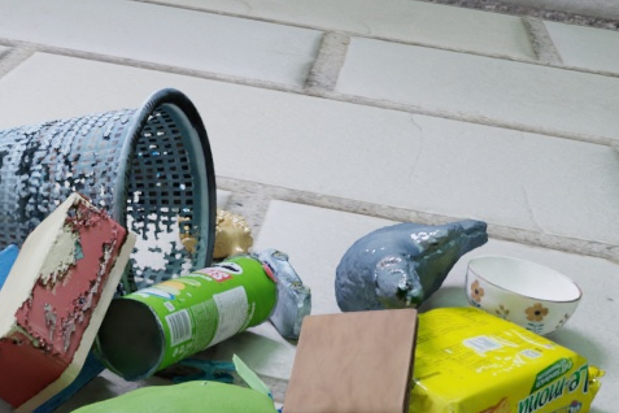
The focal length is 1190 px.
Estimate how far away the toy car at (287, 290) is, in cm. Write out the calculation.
Edge pixels: (271, 249), (295, 342)
Physical span across the line of sight ≈ 9.5 cm
Apparent span = √((295 − 271)² + (342 − 249)²) = 96 px
Distance = focal length × physical span ÷ apparent span = 1190 × 9.5 ÷ 96 = 117.8 cm
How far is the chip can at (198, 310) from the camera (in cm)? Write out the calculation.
Edge pixels: (99, 348), (277, 288)
Physical span across the line of sight ≈ 16.3 cm
Apparent span = √((277 − 99)² + (348 − 288)²) = 188 px
Distance = focal length × physical span ÷ apparent span = 1190 × 16.3 ÷ 188 = 103.2 cm
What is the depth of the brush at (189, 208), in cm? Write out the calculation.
Edge pixels: (123, 222), (248, 222)
Physical span across the line of sight ≈ 14.3 cm
Apparent span = 248 − 123 = 125 px
Distance = focal length × physical span ÷ apparent span = 1190 × 14.3 ÷ 125 = 136.1 cm
